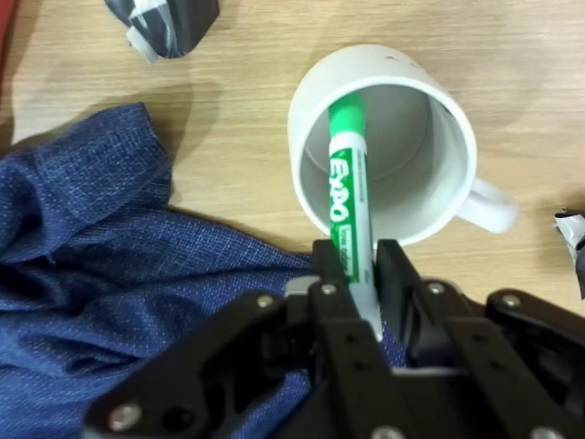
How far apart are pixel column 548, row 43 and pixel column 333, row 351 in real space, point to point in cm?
around 28.0 centimetres

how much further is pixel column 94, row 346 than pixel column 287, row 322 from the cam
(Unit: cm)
around 22.3 centimetres

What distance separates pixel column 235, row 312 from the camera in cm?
around 11.4 centimetres

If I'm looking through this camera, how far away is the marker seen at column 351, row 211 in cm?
around 18.2 centimetres

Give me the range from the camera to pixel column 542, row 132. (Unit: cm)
around 31.1 centimetres

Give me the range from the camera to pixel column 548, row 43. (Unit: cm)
around 28.6 centimetres

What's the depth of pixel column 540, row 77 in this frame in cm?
around 29.5 centimetres

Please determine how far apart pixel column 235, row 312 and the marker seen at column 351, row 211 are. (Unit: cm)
around 8.3 centimetres

